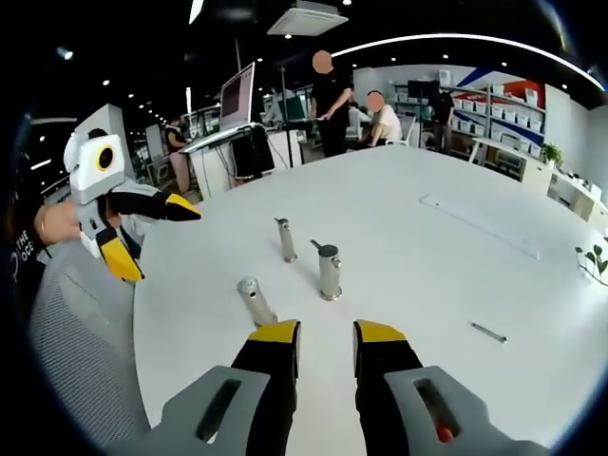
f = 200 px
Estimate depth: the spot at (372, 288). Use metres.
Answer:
0.224 metres
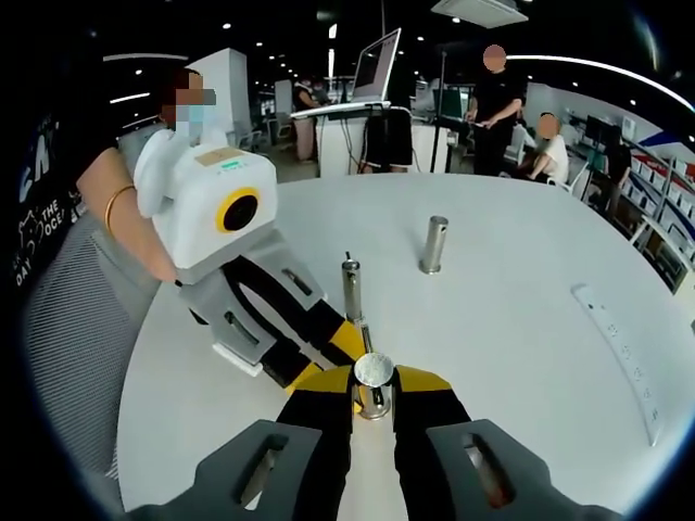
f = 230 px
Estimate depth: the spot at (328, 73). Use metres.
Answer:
3.524 metres
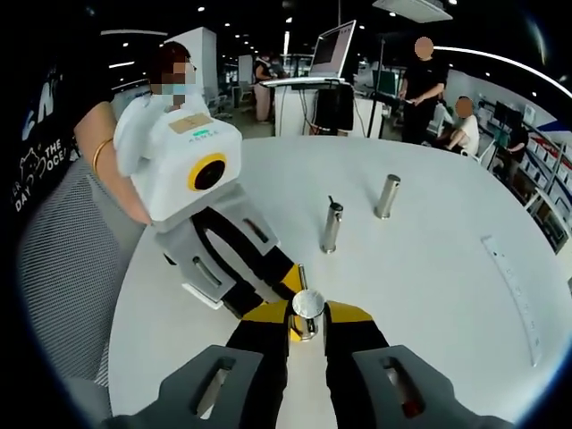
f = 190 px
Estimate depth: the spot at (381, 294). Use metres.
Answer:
0.171 metres
